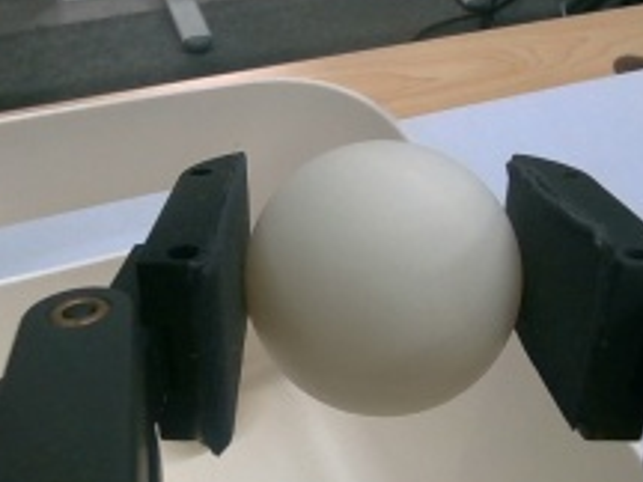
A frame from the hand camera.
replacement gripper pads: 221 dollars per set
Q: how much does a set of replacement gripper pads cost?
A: a set costs 221 dollars.
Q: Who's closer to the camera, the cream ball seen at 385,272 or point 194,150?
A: That would be the cream ball seen at 385,272.
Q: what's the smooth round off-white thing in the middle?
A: a plain ball
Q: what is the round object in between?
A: it's between the two black gripper jaws.
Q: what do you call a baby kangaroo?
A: a joey
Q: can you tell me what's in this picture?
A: a black gripper is holding an off-white ball over a cream-coloured bin, with a wooden surface and a dark floor behind it.
